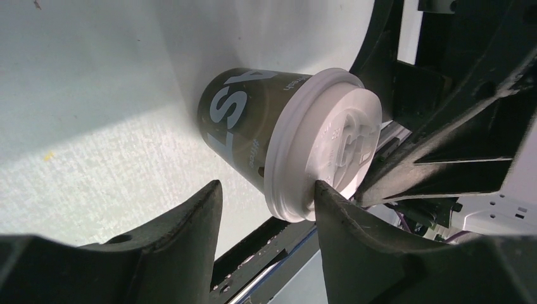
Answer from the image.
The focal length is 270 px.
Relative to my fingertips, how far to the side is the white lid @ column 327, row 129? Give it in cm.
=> right 3cm
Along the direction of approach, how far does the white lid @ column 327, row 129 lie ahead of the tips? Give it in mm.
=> 6mm
